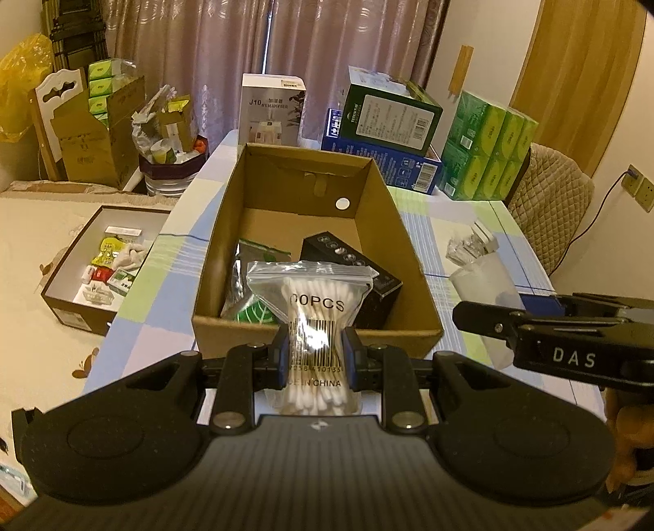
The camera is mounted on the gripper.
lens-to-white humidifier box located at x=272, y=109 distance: 583 mm
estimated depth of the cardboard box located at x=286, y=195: 522 mm
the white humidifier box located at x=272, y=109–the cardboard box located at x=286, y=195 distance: 216 mm
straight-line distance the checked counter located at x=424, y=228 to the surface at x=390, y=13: 1275 mm
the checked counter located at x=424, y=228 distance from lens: 595 mm
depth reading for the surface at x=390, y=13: 1119 mm
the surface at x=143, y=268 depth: 400 mm
